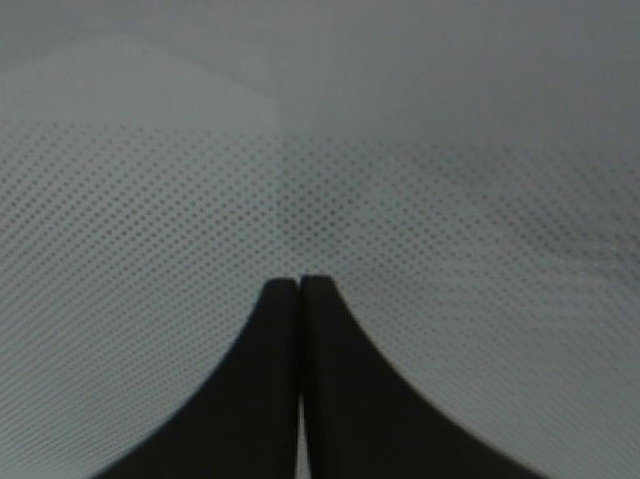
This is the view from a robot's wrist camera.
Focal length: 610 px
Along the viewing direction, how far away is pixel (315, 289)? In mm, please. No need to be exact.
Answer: The photo places pixel (315, 289) at a depth of 112 millimetres.
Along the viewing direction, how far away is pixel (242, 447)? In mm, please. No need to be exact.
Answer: The photo places pixel (242, 447) at a depth of 68 millimetres.
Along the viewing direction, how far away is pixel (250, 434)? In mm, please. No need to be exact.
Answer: The photo places pixel (250, 434) at a depth of 70 millimetres.
